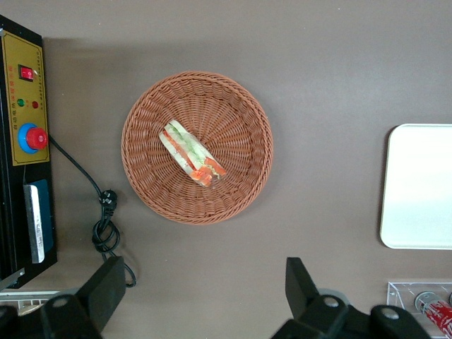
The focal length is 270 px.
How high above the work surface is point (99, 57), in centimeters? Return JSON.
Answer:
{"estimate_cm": 0.0}
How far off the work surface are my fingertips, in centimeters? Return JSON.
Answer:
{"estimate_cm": 42.3}
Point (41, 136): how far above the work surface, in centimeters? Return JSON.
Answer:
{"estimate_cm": 5.8}
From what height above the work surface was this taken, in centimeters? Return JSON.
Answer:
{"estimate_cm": 57.7}
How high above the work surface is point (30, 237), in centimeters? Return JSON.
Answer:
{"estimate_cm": 10.4}
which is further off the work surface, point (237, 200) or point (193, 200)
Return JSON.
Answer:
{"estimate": "point (237, 200)"}
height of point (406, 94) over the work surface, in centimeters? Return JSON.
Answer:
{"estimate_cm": 0.0}
